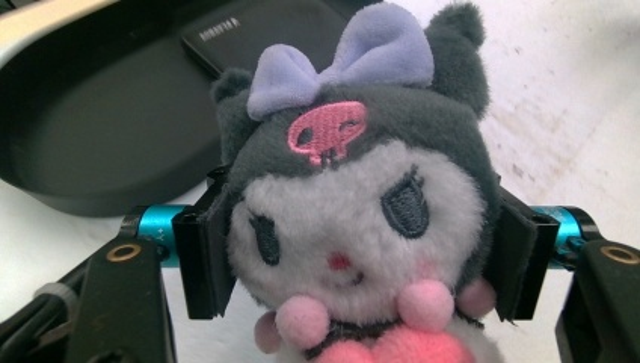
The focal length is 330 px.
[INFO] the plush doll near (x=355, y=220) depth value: 0.067 m.
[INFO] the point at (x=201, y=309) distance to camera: 0.080 m.
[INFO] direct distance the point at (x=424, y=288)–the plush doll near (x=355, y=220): 0.020 m.
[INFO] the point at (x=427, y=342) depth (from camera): 0.064 m.
